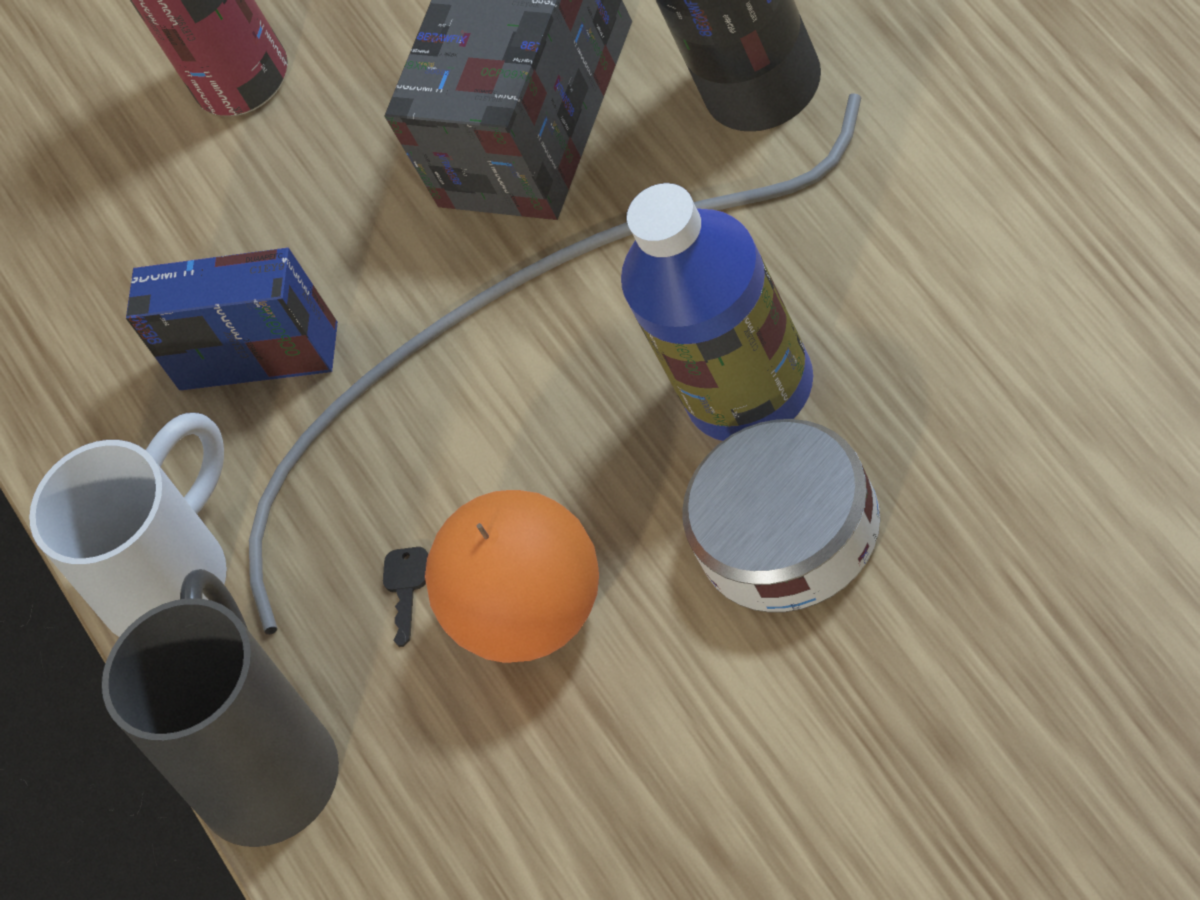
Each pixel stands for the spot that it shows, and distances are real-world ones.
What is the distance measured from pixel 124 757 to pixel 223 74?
0.82 metres

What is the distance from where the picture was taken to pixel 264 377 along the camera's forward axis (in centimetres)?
186.9

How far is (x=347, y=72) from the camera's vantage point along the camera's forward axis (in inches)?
77.15

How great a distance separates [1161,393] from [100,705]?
3.741 ft

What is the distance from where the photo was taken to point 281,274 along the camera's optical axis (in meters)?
1.81

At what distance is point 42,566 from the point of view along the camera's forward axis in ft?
8.99

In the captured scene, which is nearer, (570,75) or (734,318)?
(734,318)

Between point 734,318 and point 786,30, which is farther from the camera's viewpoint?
point 786,30

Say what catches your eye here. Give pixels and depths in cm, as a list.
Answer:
- can [781, 515]: 169.9 cm
- key [404, 585]: 178.0 cm

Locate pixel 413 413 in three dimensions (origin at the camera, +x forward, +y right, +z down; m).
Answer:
(1.834, -0.089, -0.018)

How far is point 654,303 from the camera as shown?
1687 millimetres

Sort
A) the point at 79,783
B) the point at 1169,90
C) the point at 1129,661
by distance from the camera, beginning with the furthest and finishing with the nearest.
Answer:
1. the point at 79,783
2. the point at 1169,90
3. the point at 1129,661

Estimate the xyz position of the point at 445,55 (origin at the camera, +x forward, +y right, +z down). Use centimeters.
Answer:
(183.8, -7.4, -19.0)

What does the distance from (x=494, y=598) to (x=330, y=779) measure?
122 millimetres

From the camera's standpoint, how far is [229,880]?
2556 mm

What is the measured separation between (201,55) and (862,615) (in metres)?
0.47

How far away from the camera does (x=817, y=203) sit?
5.990 feet

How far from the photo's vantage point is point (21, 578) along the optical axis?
2740mm
